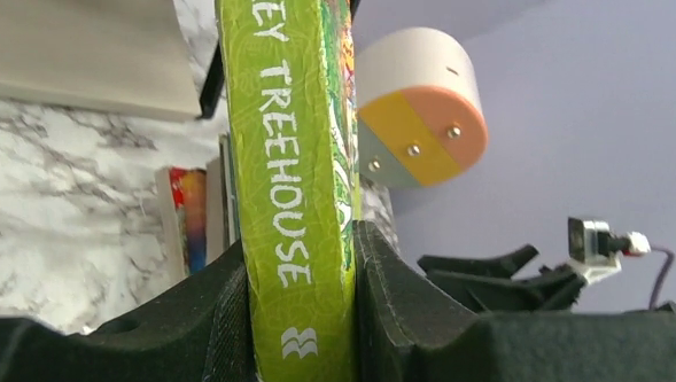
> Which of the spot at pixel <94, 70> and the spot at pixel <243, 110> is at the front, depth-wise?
the spot at pixel <243, 110>
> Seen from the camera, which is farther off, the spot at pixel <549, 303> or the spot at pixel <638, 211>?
the spot at pixel <638, 211>
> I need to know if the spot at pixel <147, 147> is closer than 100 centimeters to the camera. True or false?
true
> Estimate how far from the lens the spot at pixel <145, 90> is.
53.4 centimeters
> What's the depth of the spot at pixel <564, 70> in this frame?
92.5 centimeters
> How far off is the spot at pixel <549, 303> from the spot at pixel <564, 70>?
65.9 centimeters
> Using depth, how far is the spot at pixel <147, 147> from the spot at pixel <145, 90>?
6.3 centimeters
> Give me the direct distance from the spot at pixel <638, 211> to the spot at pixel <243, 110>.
85.9 centimeters
